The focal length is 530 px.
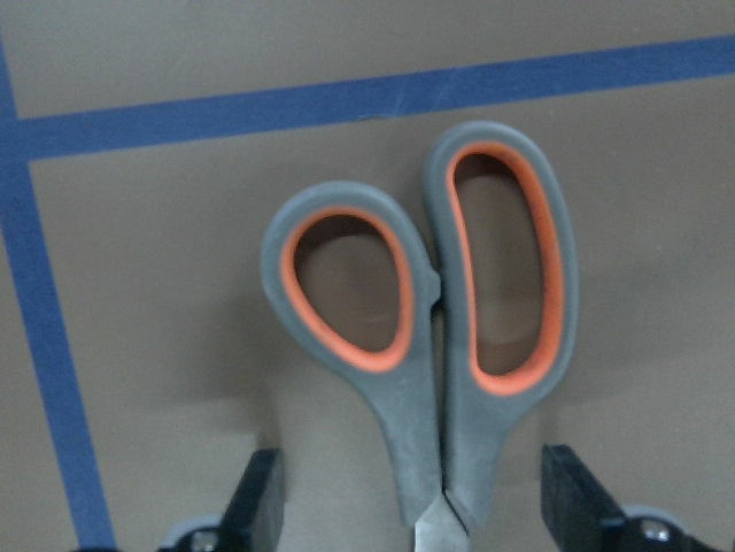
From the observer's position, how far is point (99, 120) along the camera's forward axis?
13.1cm

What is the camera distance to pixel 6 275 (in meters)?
0.135

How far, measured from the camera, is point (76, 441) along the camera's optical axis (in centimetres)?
14.3

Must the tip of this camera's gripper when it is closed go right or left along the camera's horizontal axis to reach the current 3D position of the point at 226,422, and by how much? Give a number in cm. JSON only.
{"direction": "left", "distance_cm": 5.1}

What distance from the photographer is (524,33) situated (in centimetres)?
13.6

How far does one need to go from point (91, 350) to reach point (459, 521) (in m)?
0.109

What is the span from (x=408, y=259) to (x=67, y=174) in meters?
0.088

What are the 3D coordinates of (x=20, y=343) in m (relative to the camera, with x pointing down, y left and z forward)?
(0.017, 0.091, 0.138)

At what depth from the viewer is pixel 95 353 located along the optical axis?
0.140 meters

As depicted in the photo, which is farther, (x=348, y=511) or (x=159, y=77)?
(x=348, y=511)

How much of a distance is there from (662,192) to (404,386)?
3.41 inches

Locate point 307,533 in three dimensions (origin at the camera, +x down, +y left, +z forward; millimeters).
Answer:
(72, 18, 151)

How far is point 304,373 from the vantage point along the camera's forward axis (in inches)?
5.70

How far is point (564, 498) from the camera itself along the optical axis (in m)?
0.132

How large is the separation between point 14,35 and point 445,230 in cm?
11.5

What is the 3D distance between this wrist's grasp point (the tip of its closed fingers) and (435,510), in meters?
0.018

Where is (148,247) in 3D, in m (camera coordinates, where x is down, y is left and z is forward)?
(-0.008, 0.056, 0.137)

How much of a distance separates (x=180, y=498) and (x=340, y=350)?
0.063 meters

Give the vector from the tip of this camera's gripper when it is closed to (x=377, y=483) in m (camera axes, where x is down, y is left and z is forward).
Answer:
(0.000, 0.010, -0.009)

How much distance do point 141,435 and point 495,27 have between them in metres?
0.142

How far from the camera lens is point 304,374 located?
14.5cm

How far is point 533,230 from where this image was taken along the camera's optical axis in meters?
0.141
